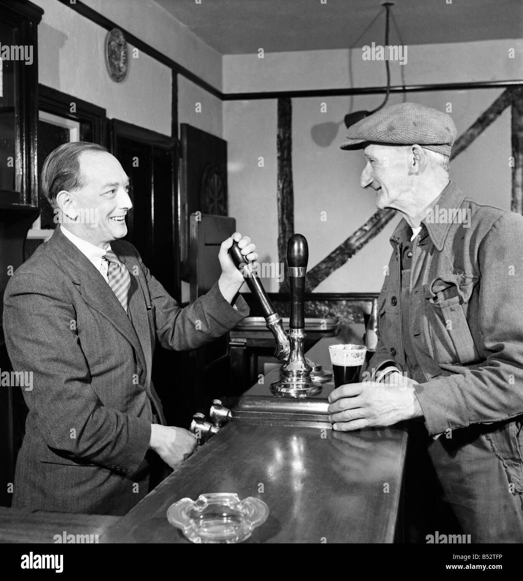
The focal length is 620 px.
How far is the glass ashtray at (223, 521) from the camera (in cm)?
112.6
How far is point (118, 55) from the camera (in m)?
4.336
